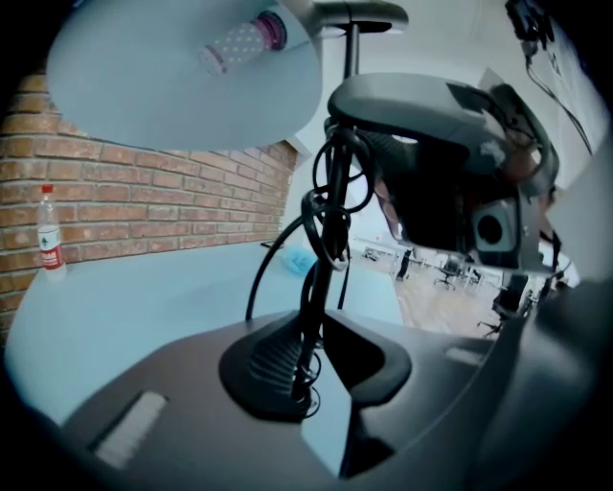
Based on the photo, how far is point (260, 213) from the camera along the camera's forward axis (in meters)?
0.86

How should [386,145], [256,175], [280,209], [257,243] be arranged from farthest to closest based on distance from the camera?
[280,209] > [257,243] > [256,175] > [386,145]

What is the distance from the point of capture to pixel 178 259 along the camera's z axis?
16.35 inches

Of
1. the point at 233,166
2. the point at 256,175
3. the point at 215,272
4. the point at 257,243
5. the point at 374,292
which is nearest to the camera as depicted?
the point at 215,272

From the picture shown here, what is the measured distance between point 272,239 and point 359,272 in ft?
2.12

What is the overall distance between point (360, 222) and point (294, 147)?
4.09 m

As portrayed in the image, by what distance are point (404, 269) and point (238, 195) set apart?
11.445 ft

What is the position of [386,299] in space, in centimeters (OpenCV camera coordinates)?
(29.4, 21.2, 47.7)

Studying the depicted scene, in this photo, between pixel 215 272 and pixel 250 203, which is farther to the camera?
pixel 250 203

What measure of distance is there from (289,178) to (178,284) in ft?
3.11

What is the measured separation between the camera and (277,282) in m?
0.46

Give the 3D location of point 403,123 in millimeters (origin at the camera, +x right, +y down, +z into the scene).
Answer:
(44, -55, 47)

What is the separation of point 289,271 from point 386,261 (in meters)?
4.73

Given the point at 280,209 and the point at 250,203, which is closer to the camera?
the point at 250,203

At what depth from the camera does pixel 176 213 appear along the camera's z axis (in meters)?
0.43

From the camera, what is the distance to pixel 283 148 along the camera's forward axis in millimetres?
854

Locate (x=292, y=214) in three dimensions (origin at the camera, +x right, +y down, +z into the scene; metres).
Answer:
(-0.111, -0.214, 1.070)

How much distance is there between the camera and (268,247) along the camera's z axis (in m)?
0.81

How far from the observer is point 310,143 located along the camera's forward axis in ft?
2.92

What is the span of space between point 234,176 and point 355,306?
0.75m

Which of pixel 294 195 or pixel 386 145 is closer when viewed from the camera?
pixel 386 145

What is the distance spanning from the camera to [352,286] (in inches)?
21.54

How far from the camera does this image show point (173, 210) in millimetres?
418
